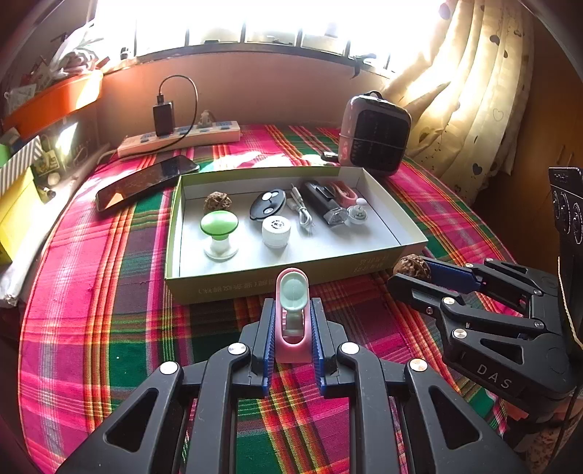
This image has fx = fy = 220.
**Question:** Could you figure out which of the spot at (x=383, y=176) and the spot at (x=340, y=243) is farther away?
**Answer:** It's the spot at (x=383, y=176).

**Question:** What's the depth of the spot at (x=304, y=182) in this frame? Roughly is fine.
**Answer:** Depth: 11 inches.

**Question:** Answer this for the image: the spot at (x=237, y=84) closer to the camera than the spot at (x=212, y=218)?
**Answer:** no

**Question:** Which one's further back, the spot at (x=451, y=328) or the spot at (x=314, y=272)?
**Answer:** I think the spot at (x=314, y=272).

